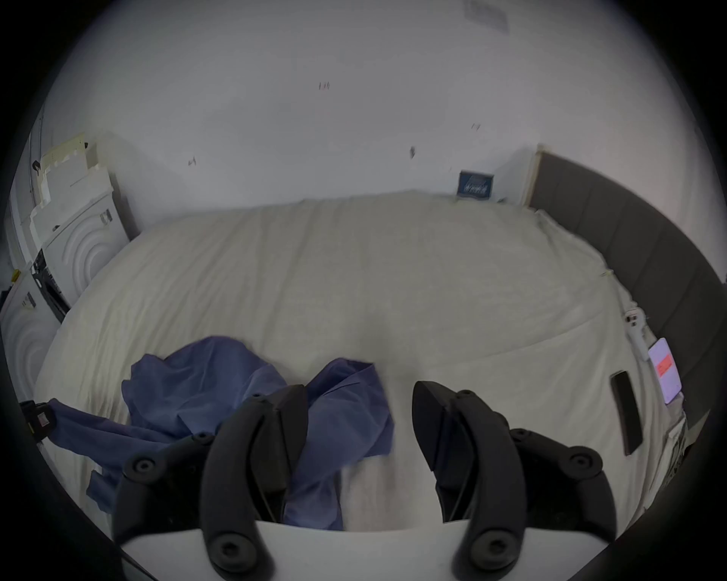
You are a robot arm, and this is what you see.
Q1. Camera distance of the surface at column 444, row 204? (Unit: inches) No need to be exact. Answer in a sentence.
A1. From the lens, the surface at column 444, row 204 is about 27in away.

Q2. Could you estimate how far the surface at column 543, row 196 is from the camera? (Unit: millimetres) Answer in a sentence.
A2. Looking through the camera, the surface at column 543, row 196 is about 634mm away.

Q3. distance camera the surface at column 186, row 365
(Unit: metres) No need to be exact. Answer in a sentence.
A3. The surface at column 186, row 365 has a depth from the camera of 0.24m.

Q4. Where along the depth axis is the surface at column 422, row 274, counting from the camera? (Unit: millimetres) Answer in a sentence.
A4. Seen from the camera, the surface at column 422, row 274 lies at a depth of 387mm.

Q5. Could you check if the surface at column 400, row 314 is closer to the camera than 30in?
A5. Yes

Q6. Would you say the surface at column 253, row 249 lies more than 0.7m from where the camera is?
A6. No

